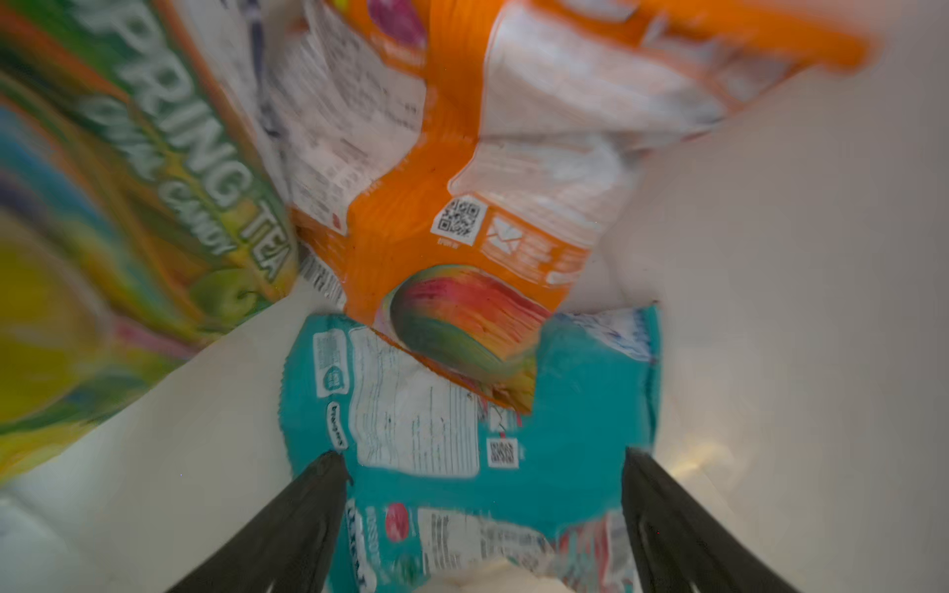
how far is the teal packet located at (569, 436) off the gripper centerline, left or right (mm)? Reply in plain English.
Centering the tool tip on the teal packet located at (569, 436) calls for a sideways translation of 35 mm to the right.

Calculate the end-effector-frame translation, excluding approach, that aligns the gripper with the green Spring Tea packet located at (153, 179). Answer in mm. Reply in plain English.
For a straight-on approach to the green Spring Tea packet located at (153, 179), shift the end effector 71 mm to the left and 74 mm up.

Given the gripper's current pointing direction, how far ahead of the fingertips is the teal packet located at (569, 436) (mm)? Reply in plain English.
The approach-axis offset between the TCP and the teal packet located at (569, 436) is 28 mm.

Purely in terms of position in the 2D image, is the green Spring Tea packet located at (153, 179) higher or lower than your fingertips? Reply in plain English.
The green Spring Tea packet located at (153, 179) is higher in the 2D image.

